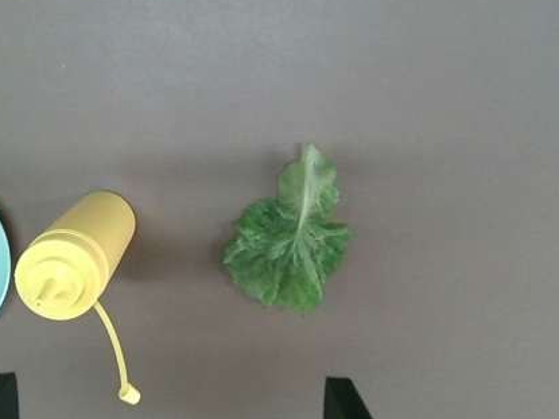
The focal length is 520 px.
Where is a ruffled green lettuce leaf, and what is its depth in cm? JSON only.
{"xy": [291, 239], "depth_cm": 51.3}
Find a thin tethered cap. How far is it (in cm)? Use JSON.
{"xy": [129, 394], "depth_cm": 33.6}
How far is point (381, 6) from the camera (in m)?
0.48
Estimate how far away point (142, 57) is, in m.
0.50
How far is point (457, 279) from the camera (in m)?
0.54
